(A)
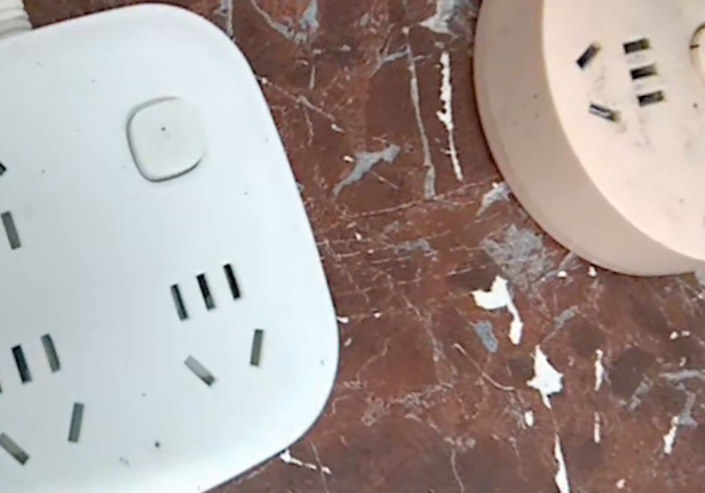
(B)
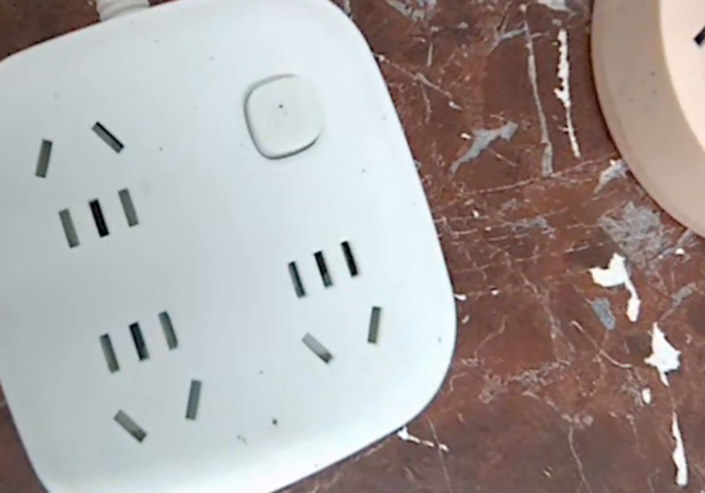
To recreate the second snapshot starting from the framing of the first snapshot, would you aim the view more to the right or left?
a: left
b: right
a

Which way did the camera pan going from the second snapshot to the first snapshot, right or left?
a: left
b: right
b

